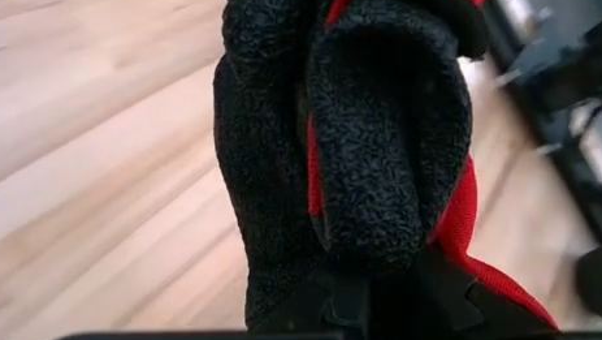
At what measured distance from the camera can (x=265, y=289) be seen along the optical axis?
0.331ft

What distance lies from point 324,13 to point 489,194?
1.340ft

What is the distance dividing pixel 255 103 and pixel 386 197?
3.5 centimetres

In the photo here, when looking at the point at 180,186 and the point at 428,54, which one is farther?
the point at 180,186

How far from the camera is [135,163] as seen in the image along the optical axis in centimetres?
25.2

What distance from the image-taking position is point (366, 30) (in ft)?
0.257

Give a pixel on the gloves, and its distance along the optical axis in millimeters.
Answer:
[359,246], 75 millimeters

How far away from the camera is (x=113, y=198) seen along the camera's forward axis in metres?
0.240

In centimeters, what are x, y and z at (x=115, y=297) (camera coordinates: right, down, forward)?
(-9.6, 6.7, 22.8)

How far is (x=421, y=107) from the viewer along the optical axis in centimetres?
8.2

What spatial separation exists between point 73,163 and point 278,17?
19.1cm

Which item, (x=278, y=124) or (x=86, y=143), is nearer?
(x=278, y=124)

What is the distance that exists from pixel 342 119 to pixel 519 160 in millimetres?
484

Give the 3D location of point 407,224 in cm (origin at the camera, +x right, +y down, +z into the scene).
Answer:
(2.0, 1.0, 7.8)

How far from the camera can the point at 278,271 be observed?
10.0 cm

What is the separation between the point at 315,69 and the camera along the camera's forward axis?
82 millimetres

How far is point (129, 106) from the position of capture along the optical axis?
0.258m

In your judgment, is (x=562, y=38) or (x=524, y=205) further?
(x=562, y=38)
